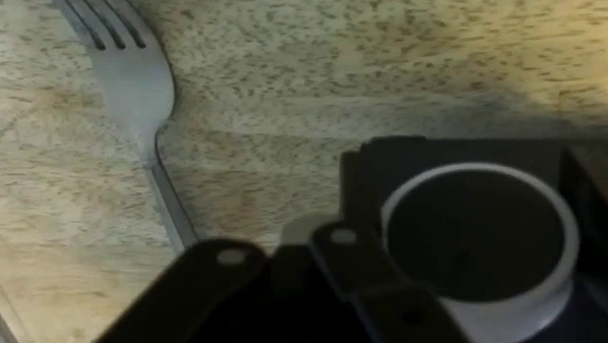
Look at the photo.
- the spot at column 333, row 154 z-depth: 24.9 cm
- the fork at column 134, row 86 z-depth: 24.5 cm
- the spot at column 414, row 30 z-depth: 21.2 cm
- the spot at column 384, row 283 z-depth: 11.1 cm
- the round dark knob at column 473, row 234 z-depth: 15.9 cm
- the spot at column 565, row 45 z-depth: 20.4 cm
